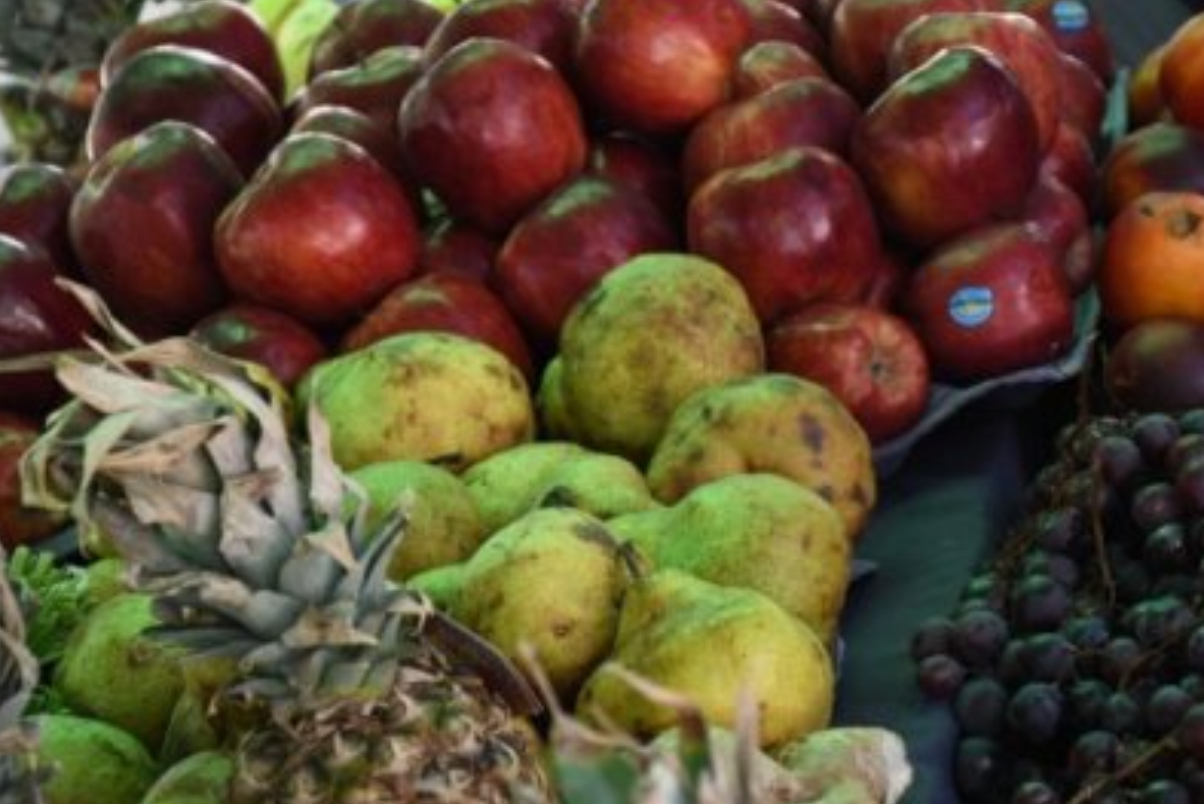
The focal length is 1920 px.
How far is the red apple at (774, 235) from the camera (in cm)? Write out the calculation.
Edges: (690, 249), (867, 192)
Actual span ≈ 23.0 cm
Apparent span = √((867 − 690)² + (249 − 192)²) = 186 px
Depth = focal length × actual span ÷ apparent span = 1920 × 23.0 ÷ 186 = 237.4 cm
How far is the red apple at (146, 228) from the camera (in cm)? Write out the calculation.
Edges: (157, 123), (157, 335)
Actual span ≈ 27.8 cm
Apparent span = 335 − 123 = 212 px
Depth = focal length × actual span ÷ apparent span = 1920 × 27.8 ÷ 212 = 251.8 cm
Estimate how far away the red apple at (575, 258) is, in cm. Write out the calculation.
Edges: (506, 304), (645, 195)
Actual span ≈ 22.3 cm
Apparent span = √((645 − 506)² + (304 − 195)²) = 177 px
Depth = focal length × actual span ÷ apparent span = 1920 × 22.3 ÷ 177 = 241.9 cm
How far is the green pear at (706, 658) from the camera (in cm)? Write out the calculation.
Edges: (580, 689), (835, 689)
Actual span ≈ 23.0 cm
Apparent span = 835 − 580 = 255 px
Depth = focal length × actual span ÷ apparent span = 1920 × 23.0 ÷ 255 = 173.2 cm
